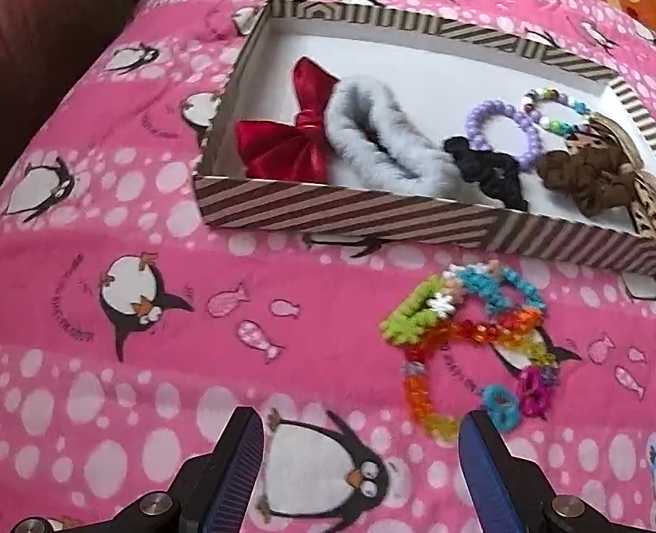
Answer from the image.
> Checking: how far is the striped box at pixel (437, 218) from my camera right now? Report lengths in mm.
211 mm.
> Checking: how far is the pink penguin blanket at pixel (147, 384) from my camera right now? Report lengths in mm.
177 mm.
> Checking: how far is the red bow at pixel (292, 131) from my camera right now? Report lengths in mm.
242 mm.
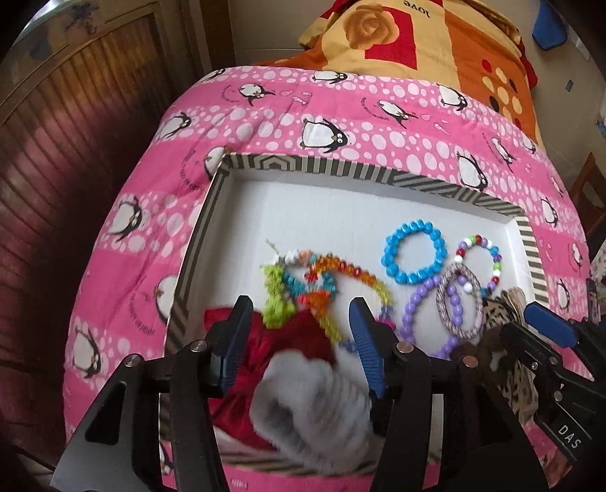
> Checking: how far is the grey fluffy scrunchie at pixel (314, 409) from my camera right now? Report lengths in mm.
92 mm.
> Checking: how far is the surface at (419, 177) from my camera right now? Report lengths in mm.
178 mm.
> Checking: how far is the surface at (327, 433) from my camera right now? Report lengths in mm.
91 mm.
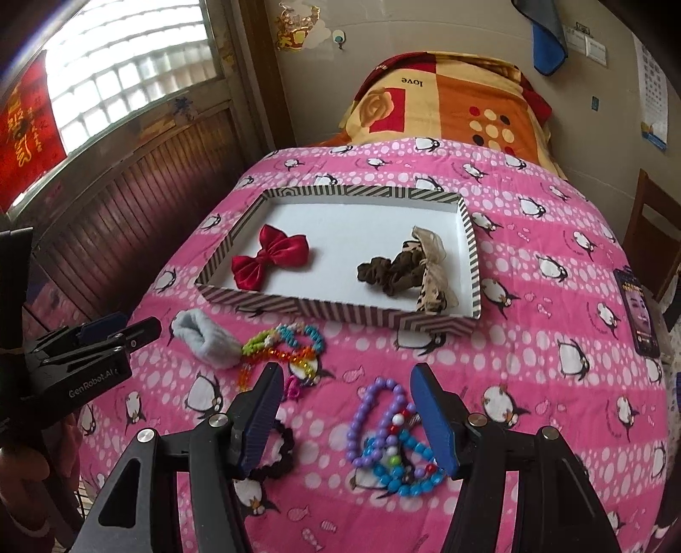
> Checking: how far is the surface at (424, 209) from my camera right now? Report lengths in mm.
376 mm.
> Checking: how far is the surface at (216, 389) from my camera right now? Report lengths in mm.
243 mm.
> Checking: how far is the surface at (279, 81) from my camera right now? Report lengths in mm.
626 mm.
